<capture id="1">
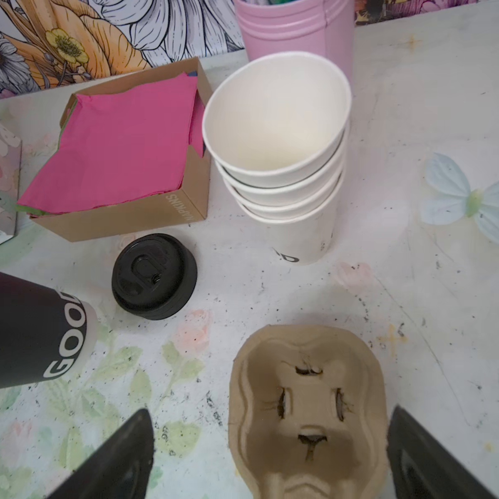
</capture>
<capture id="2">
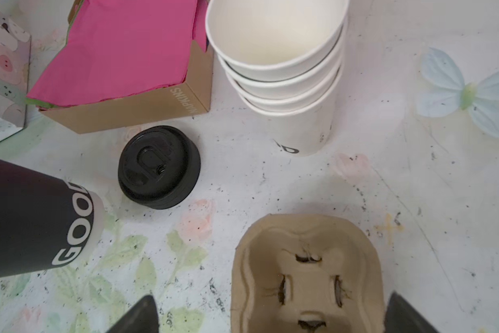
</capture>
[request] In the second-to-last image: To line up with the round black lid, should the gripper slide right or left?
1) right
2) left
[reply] 2
